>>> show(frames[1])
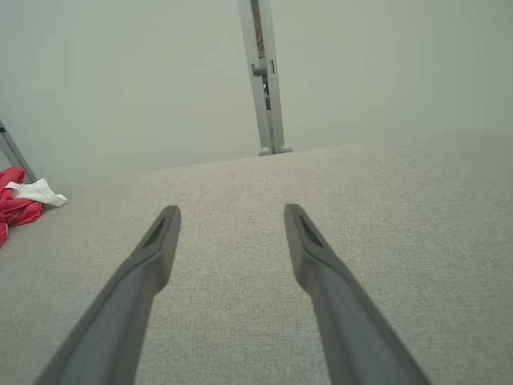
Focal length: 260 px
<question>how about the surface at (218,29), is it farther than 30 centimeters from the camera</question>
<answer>yep</answer>
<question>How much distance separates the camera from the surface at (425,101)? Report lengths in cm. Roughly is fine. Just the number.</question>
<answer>80</answer>
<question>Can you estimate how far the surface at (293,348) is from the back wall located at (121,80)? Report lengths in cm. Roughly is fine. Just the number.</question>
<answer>90</answer>
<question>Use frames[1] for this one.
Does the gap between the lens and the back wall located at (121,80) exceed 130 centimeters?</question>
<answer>nope</answer>
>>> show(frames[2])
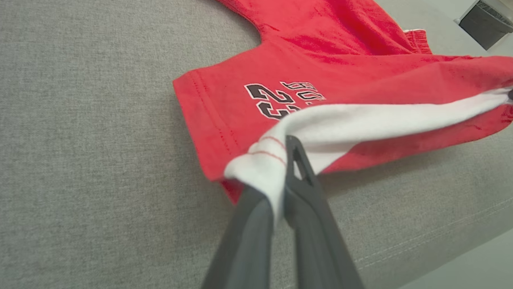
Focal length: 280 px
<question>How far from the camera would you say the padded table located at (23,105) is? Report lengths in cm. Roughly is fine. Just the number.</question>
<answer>17</answer>
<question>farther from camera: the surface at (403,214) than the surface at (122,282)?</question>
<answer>yep</answer>
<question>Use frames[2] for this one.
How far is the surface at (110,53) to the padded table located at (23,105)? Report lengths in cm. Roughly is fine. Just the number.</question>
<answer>7</answer>
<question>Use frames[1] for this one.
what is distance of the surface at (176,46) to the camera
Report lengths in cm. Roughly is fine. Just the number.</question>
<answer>75</answer>
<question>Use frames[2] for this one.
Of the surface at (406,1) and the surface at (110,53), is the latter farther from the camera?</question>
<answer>nope</answer>
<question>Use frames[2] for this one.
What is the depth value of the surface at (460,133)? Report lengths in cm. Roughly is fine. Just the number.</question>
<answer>22</answer>
